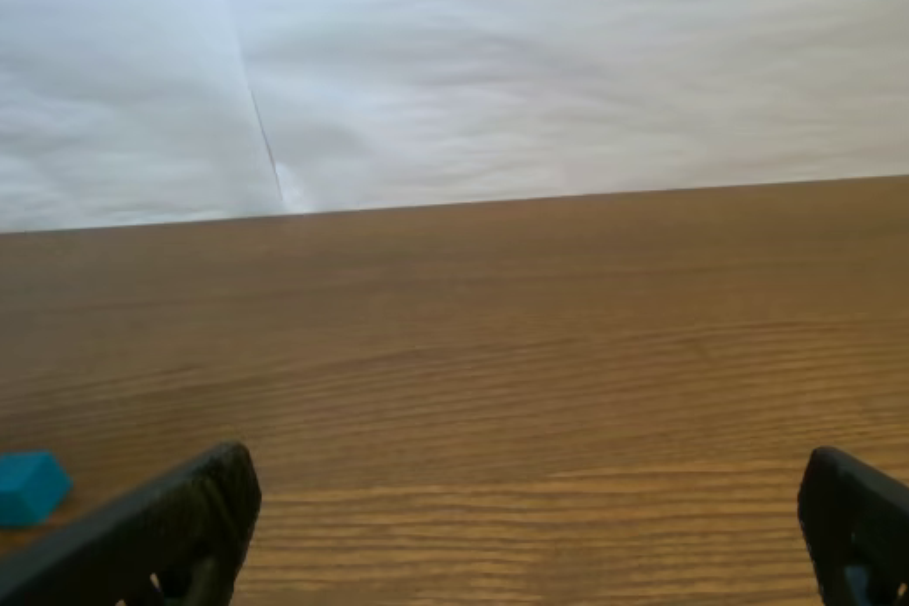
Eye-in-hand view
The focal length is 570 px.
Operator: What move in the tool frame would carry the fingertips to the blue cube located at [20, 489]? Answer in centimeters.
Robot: The gripper should go 26.1 centimeters left, 15.0 centimeters down and 13.1 centimeters forward.
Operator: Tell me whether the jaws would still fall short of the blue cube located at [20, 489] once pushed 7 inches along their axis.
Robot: no
